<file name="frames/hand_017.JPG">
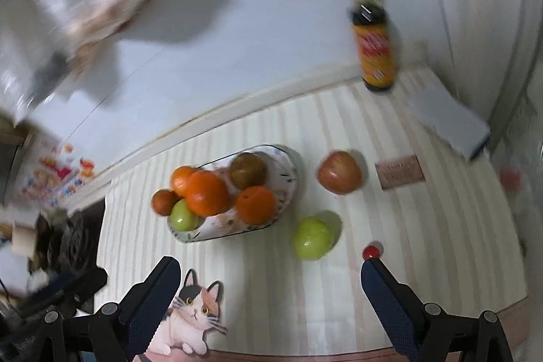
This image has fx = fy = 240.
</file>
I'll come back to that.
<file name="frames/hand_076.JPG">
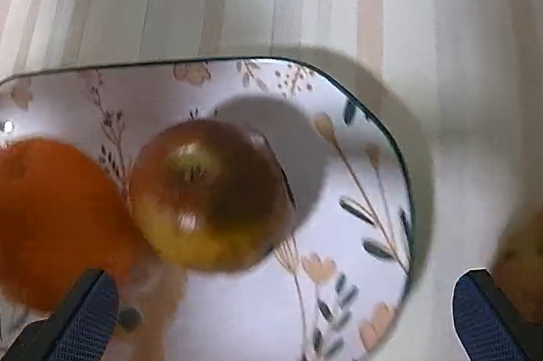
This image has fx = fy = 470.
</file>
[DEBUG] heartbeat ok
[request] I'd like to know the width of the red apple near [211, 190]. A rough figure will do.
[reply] approximately 58 millimetres
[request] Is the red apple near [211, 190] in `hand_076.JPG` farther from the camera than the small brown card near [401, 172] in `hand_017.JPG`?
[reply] no
